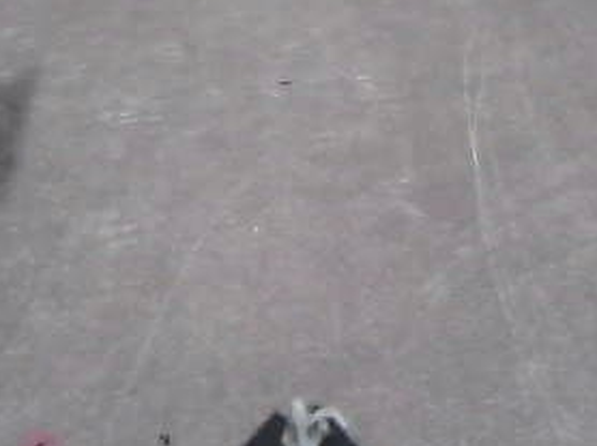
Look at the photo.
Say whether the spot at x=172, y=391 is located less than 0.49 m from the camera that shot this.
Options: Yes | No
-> Yes
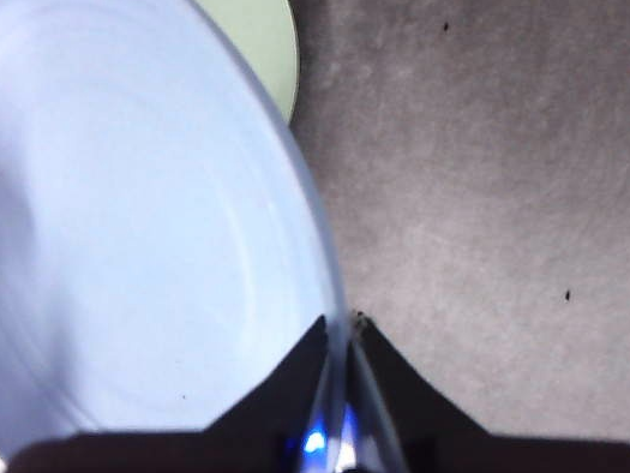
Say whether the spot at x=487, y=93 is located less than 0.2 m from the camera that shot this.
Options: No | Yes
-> No
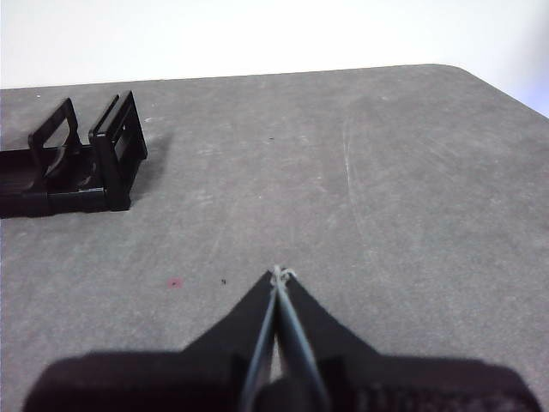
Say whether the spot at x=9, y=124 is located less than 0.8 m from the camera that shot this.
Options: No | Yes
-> Yes
